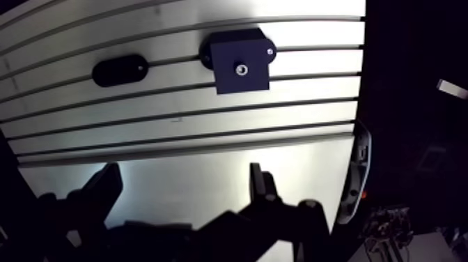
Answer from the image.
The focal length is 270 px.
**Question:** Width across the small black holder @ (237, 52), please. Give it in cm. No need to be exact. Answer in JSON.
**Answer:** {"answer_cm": 11}

